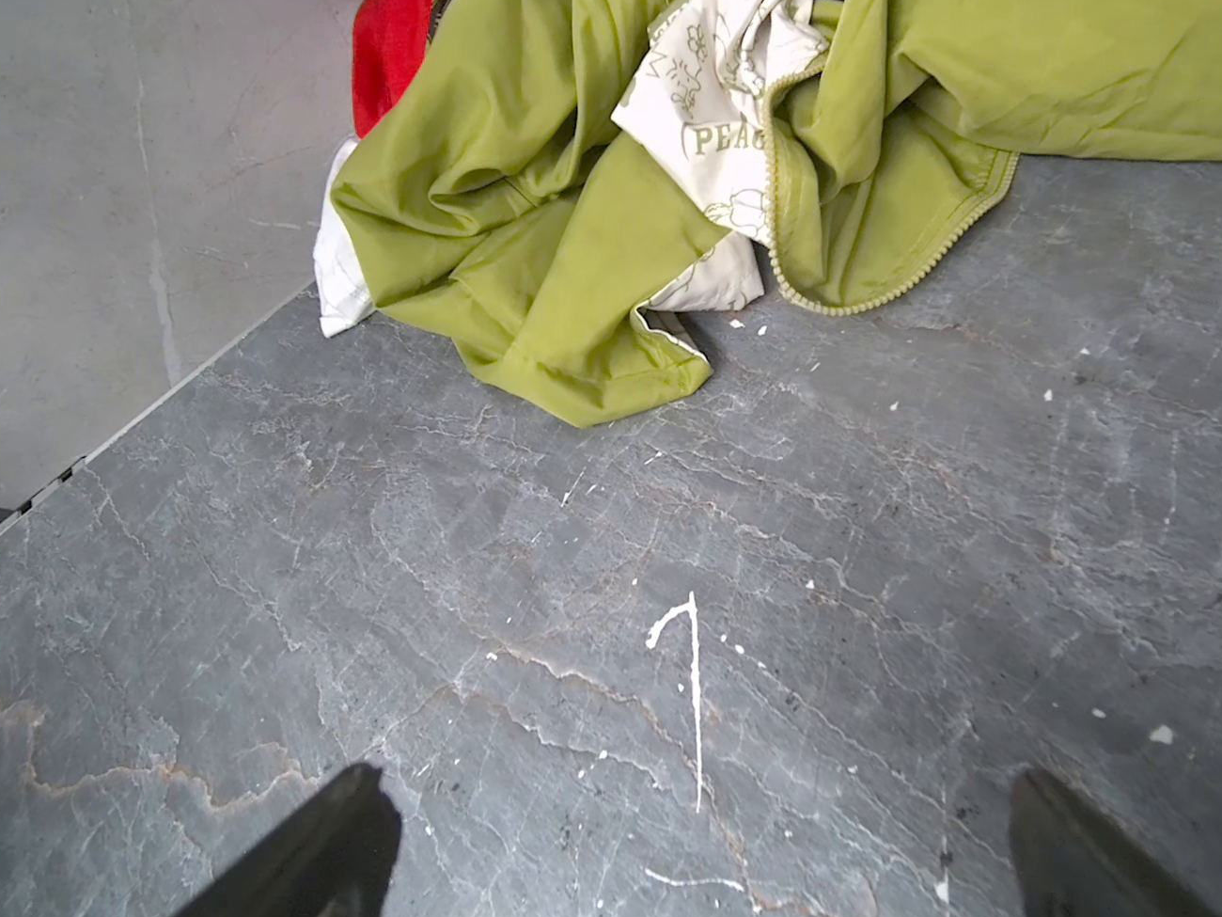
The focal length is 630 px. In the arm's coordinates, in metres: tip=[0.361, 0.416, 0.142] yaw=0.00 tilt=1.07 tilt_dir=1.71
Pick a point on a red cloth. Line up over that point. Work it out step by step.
Red cloth: pixel (396, 12)
Where the gripper would land: (796, 838)
Gap right in the picture ≈ -0.170 m
Gap up in the picture ≈ 0.355 m
Picture right, in the arm's axes = (cos(yaw), sin(yaw)) = (cos(0.00), sin(0.00)) = (1.000, 0.000)
Picture up, in the arm's axes = (-sin(yaw), cos(yaw)) = (0.000, 1.000)
Move = gap right × picture right + gap up × picture up = -0.170 × (1.000, 0.000) + 0.355 × (0.000, 1.000) = (-0.170, 0.355) m
Target = tip + move = (0.361, 0.416) + (-0.170, 0.355) = (0.191, 0.771) m
Length of the move = √((-0.170)² + 0.355²) = 0.394 m
Lined up before moving (within 0.02 m)? 0.394 ≥ 0.02, so no
